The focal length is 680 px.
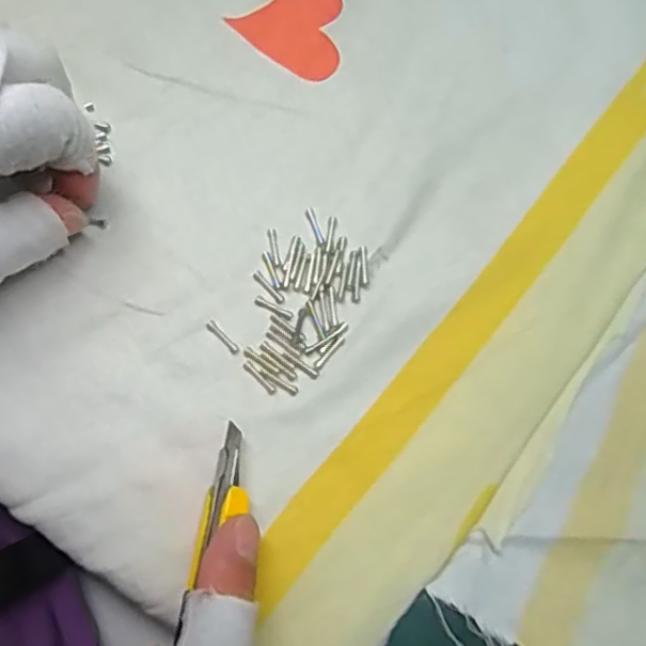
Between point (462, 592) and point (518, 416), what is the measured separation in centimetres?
6.2

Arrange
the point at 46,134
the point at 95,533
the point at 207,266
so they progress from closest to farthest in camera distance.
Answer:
1. the point at 46,134
2. the point at 95,533
3. the point at 207,266

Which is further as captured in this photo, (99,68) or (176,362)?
(99,68)

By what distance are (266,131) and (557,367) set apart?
0.14 metres

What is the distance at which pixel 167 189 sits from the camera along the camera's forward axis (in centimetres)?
25.3

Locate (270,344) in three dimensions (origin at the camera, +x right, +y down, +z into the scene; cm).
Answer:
(-1.9, 0.8, 24.3)

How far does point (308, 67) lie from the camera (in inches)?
10.77

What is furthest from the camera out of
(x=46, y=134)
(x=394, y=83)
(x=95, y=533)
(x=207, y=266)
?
(x=394, y=83)

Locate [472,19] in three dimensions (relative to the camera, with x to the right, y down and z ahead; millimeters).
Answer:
(60, -124, 282)

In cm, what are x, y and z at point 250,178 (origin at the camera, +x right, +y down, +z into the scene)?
(-2.8, -5.5, 25.8)

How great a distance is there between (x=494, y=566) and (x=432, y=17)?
0.21 m

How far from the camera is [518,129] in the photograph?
27.2cm

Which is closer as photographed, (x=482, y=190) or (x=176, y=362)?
(x=176, y=362)

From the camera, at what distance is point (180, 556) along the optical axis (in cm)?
22.2

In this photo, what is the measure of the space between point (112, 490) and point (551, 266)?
0.580 feet

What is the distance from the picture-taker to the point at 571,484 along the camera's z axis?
0.24 m

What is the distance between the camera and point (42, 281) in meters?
0.24

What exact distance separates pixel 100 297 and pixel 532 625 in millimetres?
184

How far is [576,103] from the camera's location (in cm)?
27.6

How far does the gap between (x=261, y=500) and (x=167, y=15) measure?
0.635 ft

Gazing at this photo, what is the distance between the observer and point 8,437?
0.22 m

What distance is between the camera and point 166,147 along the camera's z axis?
10.17 inches

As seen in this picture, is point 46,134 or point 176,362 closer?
point 46,134
